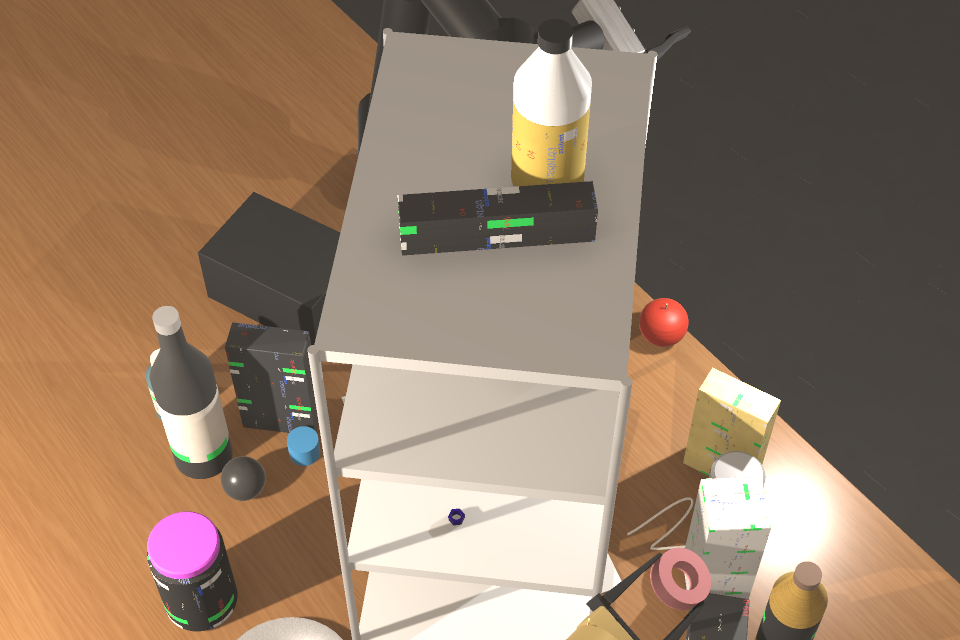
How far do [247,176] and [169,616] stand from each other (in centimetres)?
72.9

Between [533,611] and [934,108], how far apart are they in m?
2.13

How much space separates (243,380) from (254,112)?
1.963 ft

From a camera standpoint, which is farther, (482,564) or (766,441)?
(766,441)

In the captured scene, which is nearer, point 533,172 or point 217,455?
point 533,172

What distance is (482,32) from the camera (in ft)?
5.97

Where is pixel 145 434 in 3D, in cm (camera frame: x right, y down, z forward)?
(-44.3, 15.2, 198.8)

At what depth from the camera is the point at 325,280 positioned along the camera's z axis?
6.617 feet

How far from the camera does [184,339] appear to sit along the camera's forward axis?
1.76 meters

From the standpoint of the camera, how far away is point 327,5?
2.49 metres

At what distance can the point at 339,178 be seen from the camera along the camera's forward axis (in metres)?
2.26

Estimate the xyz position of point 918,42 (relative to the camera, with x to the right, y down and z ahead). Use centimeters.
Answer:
(106.2, -67.2, 363.7)

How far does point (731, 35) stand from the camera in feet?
11.98

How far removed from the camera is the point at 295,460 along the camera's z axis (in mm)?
1953

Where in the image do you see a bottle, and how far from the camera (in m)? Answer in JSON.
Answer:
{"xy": [188, 401], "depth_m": 1.805}

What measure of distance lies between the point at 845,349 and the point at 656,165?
621 millimetres

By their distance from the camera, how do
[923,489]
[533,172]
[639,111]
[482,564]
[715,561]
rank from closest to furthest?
1. [533,172]
2. [639,111]
3. [482,564]
4. [715,561]
5. [923,489]

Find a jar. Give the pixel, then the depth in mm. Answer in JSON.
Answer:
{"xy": [192, 571], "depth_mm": 1704}

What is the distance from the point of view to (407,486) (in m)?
1.69
